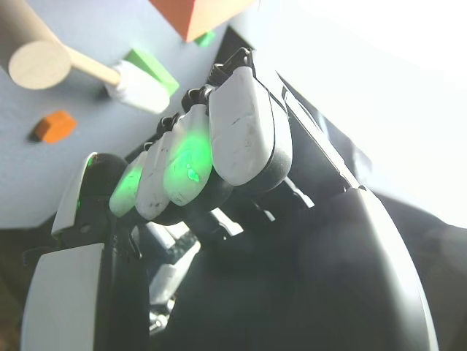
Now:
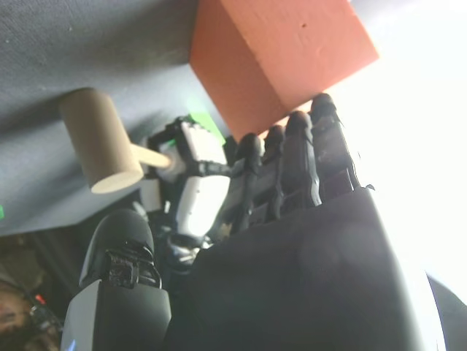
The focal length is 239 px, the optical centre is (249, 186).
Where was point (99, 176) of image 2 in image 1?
[9, 50]
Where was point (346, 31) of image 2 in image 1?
out of view
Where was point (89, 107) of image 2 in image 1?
out of view
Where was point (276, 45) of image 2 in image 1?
out of view
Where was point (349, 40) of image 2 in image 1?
out of view
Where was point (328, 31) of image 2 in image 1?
out of view
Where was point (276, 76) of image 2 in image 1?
out of view
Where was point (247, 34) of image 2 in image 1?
out of view
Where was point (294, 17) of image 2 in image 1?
out of view
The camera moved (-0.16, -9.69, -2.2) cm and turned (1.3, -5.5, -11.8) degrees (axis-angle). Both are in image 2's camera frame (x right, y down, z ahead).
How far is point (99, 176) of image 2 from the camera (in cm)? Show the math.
In image 1: (9, 50)
Lens distortion: too large to triangulate
Estimated depth ≈ 17.4 cm
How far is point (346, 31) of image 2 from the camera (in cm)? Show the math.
In image 1: out of view, so can't triangulate
Estimated depth ≈ 18.0 cm
